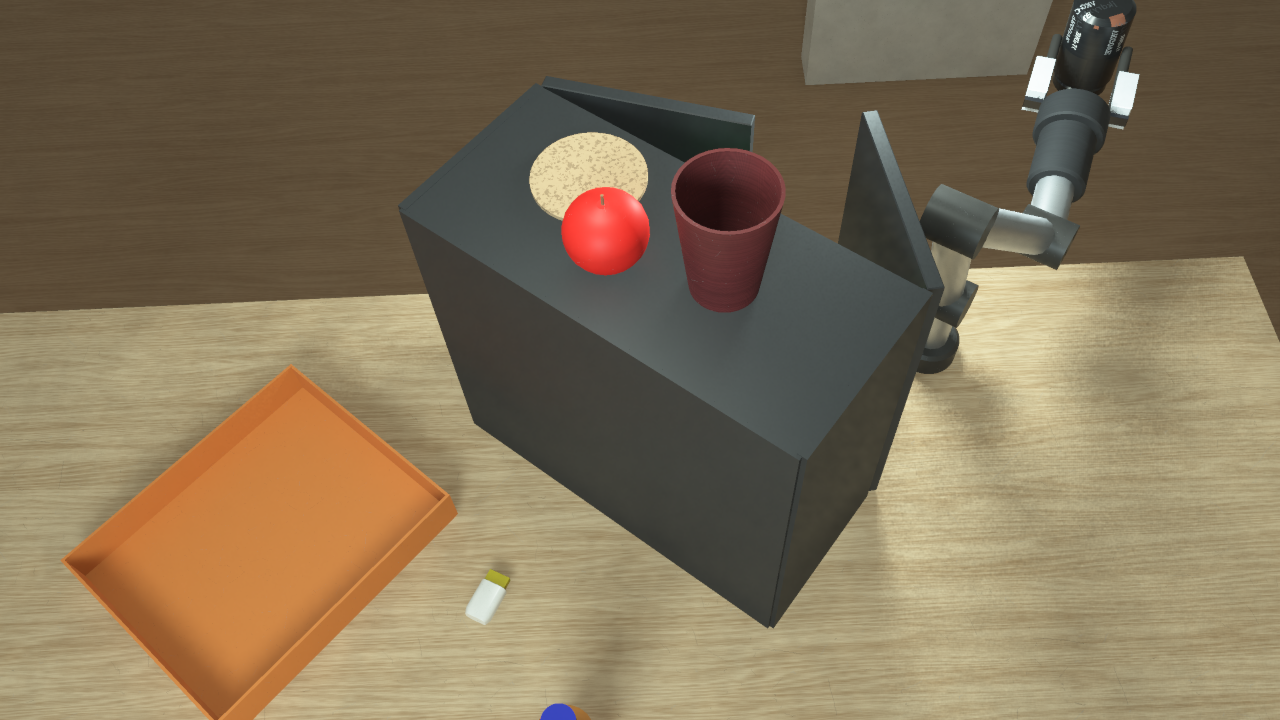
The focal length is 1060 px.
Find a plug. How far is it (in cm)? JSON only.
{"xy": [487, 597], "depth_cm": 108.4}
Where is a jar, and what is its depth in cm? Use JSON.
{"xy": [1092, 43], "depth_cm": 121.6}
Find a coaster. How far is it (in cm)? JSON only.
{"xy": [585, 170], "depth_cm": 91.4}
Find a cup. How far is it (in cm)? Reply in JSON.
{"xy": [726, 205], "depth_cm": 81.6}
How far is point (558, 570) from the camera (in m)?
1.115
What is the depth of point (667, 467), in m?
0.932
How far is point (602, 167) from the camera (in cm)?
91.5
